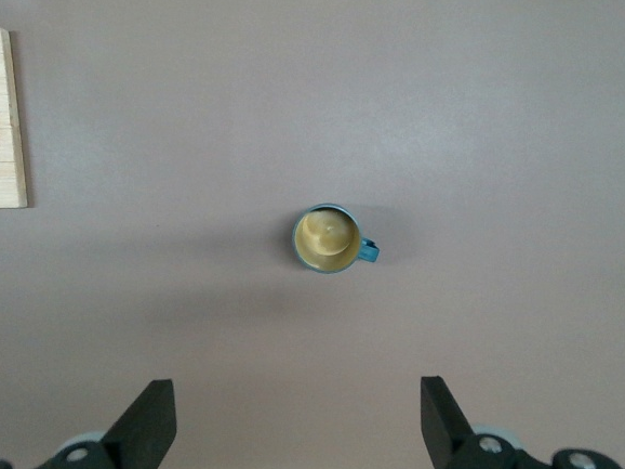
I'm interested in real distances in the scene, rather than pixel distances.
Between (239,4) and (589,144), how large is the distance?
51.0cm

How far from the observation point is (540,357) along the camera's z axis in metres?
0.600

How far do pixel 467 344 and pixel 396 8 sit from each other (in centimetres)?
47.9

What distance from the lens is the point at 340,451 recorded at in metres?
0.641

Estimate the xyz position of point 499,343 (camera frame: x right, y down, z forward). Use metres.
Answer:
(0.273, 0.160, 0.600)

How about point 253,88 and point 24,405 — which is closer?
point 253,88

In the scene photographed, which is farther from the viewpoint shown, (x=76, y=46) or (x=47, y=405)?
(x=47, y=405)

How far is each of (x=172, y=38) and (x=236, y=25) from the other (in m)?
0.089

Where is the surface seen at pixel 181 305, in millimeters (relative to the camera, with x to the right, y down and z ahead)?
(-194, 105, 625)

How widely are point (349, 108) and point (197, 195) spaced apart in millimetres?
245

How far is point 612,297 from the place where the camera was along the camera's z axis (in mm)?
579

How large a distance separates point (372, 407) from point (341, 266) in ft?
0.768

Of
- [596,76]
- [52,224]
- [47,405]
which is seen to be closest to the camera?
[596,76]

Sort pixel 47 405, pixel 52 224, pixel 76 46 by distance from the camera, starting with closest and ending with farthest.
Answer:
pixel 76 46
pixel 52 224
pixel 47 405

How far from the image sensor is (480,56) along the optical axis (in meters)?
0.545

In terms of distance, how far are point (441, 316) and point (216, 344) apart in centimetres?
33.4

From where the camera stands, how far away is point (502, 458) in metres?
0.098

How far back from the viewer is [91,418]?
660 millimetres

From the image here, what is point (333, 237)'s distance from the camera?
1.944 feet

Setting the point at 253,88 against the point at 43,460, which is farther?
the point at 43,460

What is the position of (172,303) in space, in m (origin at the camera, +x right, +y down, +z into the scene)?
(-0.206, 0.102, 0.625)

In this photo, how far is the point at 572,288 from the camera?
1.908ft

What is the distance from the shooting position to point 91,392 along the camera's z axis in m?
0.654
